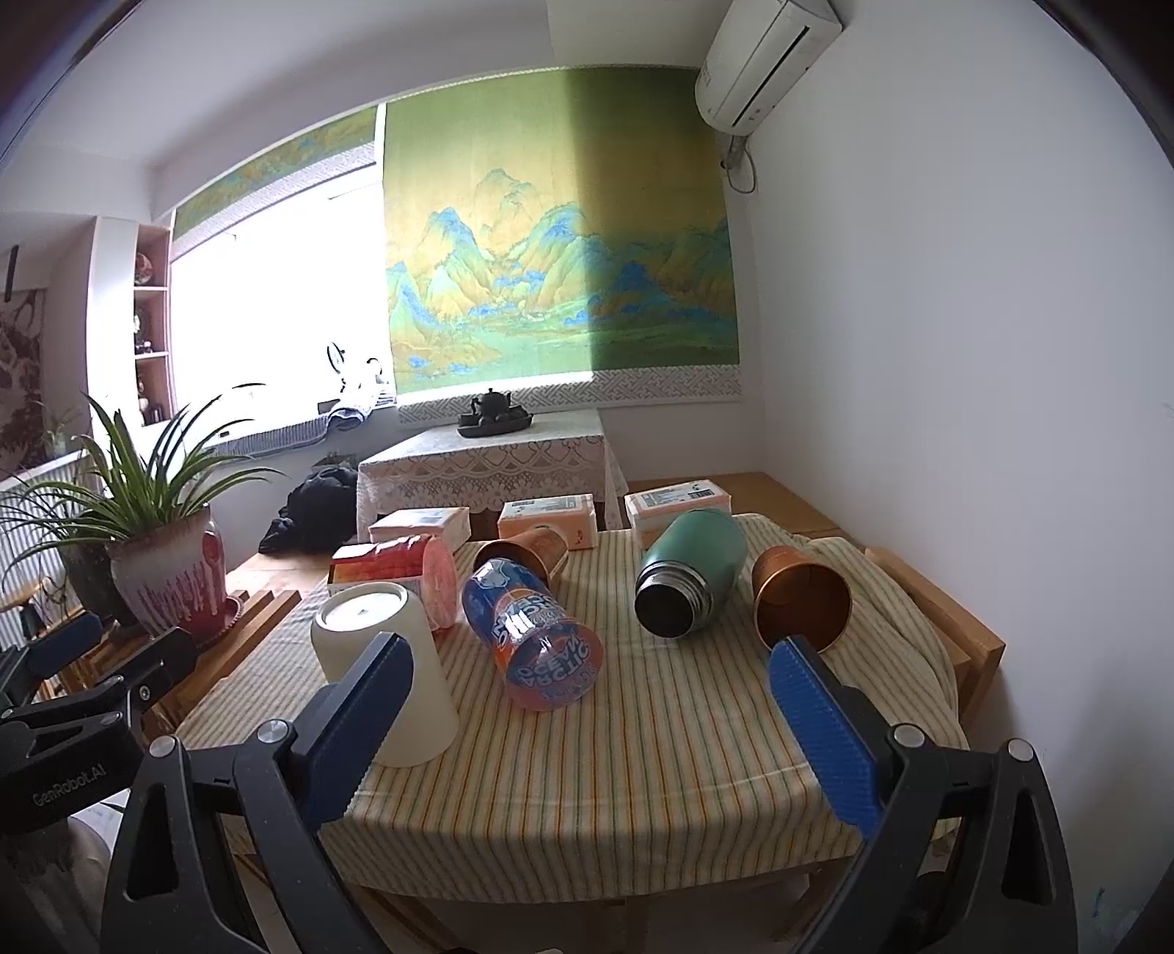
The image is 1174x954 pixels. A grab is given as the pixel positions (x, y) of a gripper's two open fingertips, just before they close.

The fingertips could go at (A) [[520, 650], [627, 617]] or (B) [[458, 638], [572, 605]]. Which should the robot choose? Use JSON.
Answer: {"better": "B", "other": "finger_hits_object"}

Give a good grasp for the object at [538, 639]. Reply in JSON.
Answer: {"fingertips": [[464, 641], [572, 605]]}

